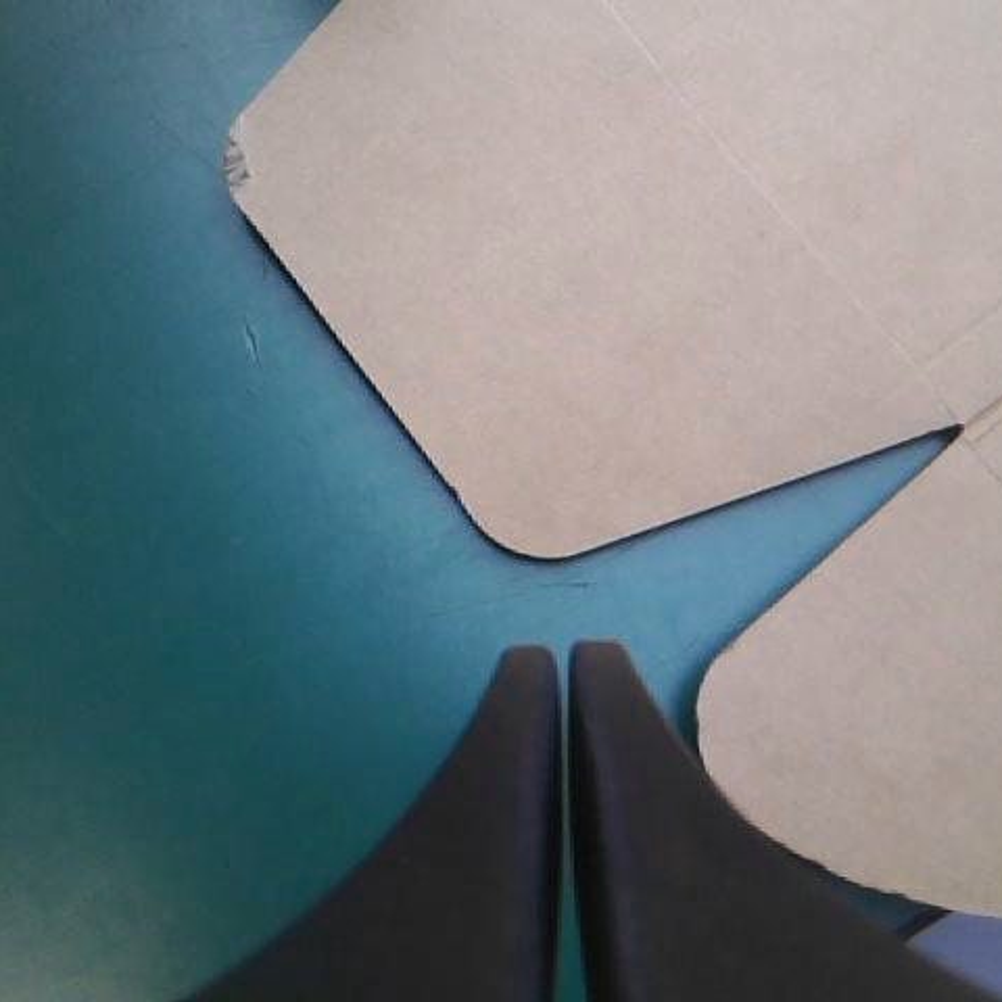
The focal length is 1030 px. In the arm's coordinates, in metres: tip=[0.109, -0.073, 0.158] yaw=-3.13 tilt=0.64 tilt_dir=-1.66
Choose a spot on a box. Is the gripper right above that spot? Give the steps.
Box: at (729, 251)
Going straight down, the gripper lands at: (534, 730)
Offset right in the picture ≈ 0.045 m
Offset up in the picture ≈ 0.102 m
Picture right, in the arm's axes = (cos(yaw), sin(yaw)) = (cos(-3.13), sin(-3.13)) = (-1.000, -0.012)
Picture up, in the arm's axes = (-sin(yaw), cos(yaw)) = (0.012, -1.000)
Move = offset right × picture right + offset up × picture up = 0.045 × (-1.000, -0.012) + 0.102 × (0.012, -1.000) = (-0.044, -0.103) m
New position = tip + move = (0.109, -0.073) + (-0.044, -0.103) = (0.065, -0.176) m
Distance to move = √((-0.044)² + (-0.103)²) = 0.112 m
Lined up (within 0.02 m)? 0.112 ≥ 0.02, so no
